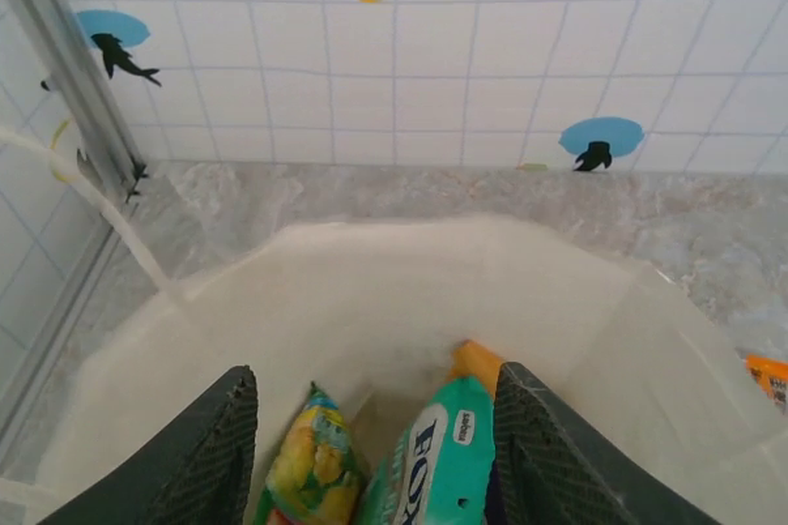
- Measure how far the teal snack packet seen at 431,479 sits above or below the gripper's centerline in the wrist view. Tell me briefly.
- Roughly 0.139 meters down.
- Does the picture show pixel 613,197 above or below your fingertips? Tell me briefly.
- In the picture, pixel 613,197 is above the fingertips.
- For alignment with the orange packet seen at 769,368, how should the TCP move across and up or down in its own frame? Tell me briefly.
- Move the gripper 0.310 meters right and 0.216 meters down.
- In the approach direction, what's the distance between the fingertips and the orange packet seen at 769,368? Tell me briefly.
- Approximately 0.227 meters.
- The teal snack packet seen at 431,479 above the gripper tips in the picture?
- No.
